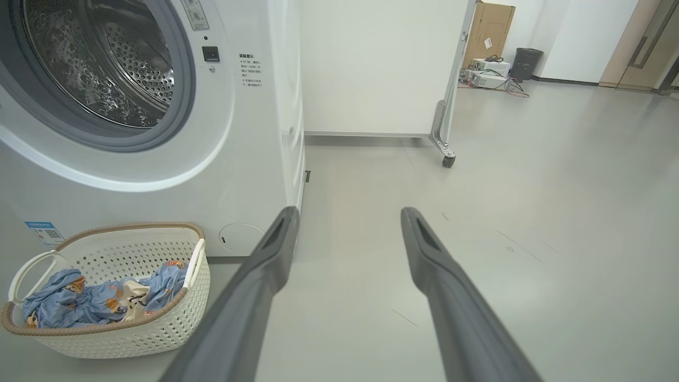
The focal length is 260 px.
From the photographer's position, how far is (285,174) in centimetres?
48.0

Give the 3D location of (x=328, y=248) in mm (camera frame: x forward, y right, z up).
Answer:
(663, -25, -150)

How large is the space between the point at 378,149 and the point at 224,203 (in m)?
0.773

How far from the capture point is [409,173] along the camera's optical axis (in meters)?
0.987

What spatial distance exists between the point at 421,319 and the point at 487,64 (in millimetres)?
2691

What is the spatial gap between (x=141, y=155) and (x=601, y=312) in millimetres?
979

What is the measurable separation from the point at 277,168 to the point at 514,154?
115.4 centimetres

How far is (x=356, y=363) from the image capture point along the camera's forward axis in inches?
17.68

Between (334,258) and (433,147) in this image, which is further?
(433,147)

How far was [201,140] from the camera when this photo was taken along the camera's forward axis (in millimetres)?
443

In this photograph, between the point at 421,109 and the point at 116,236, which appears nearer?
the point at 116,236

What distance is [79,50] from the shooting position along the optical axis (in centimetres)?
55.5

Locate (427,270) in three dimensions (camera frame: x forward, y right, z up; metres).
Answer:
(0.077, 0.026, -0.024)

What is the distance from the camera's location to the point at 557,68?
2459 millimetres

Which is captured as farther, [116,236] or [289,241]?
[116,236]

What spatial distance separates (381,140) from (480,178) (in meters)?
0.450

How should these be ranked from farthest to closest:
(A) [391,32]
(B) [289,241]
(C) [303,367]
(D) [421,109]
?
(D) [421,109] > (A) [391,32] > (C) [303,367] > (B) [289,241]

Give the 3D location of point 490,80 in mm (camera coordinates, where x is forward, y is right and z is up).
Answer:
(2192, 1296, 930)

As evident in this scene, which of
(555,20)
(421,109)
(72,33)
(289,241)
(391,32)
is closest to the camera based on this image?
(289,241)

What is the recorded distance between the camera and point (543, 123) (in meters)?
1.526

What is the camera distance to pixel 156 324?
37.1cm

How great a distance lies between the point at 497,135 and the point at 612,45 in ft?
7.450

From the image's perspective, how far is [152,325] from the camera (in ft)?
1.211
